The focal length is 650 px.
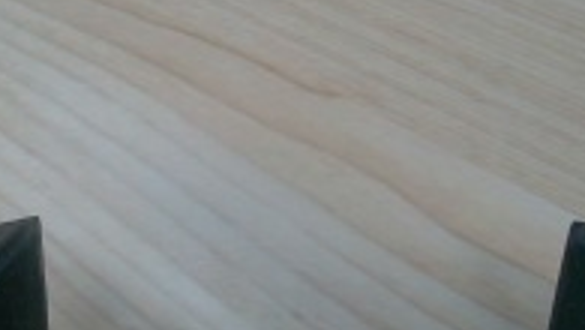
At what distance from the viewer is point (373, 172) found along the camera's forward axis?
0.144 meters

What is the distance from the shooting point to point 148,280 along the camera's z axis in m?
0.122

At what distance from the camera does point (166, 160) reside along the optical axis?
0.464 ft

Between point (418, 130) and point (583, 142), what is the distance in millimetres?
37

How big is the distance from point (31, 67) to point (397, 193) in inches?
3.63

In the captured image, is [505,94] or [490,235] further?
[505,94]

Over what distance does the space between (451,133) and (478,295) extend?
1.63 inches

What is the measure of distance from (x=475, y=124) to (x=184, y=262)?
75 millimetres

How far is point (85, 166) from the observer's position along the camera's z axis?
139 mm

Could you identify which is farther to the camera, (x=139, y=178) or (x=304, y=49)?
(x=304, y=49)

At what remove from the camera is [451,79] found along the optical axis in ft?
0.539

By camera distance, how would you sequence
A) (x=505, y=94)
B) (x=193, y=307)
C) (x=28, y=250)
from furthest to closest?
(x=505, y=94) → (x=193, y=307) → (x=28, y=250)

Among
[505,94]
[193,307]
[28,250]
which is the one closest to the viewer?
[28,250]

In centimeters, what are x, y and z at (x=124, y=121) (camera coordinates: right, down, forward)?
(-3.9, -1.0, 14.8)

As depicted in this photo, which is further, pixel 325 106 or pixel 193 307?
pixel 325 106

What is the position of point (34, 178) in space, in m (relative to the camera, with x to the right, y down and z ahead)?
(-0.055, 0.003, 0.136)

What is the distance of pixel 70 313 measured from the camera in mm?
117

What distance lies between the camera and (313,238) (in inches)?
5.19

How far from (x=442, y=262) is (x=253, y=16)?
8.3 cm

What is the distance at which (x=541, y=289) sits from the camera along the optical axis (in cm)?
12.9

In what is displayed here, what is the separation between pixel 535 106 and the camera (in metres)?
0.161

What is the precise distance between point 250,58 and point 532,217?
7.5 centimetres

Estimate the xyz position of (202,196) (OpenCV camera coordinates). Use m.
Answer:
(-0.019, 0.007, 0.136)
